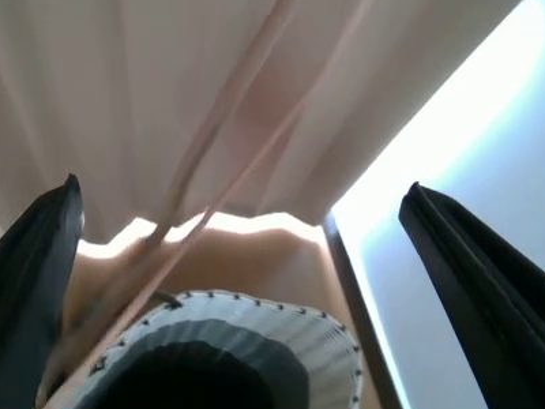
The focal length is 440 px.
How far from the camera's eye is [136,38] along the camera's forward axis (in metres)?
0.55

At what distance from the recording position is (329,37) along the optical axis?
0.68 meters

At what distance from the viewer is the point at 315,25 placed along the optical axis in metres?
0.64

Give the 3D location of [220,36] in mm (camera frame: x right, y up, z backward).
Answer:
(-71, 227, -592)

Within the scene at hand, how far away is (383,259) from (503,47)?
1.740ft

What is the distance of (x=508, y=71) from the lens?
716mm

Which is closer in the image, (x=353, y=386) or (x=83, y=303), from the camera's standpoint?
(x=353, y=386)

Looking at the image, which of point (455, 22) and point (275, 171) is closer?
point (455, 22)

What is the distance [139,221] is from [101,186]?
8.00 inches

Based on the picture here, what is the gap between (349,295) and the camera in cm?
121.2

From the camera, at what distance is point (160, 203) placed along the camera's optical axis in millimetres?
987

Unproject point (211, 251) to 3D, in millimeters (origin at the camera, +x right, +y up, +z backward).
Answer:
(-159, -124, -1142)

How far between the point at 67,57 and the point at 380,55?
498 millimetres

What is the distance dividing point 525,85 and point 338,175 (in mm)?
460

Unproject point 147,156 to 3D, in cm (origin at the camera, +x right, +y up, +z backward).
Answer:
(-23.3, 9.1, -80.4)

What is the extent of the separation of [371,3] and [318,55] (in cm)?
10.4

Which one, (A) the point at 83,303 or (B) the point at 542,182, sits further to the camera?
(A) the point at 83,303

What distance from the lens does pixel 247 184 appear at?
1041mm

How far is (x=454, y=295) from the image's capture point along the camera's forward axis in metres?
0.18

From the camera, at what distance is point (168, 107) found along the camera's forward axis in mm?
691

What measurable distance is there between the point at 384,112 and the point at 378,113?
1.4 centimetres
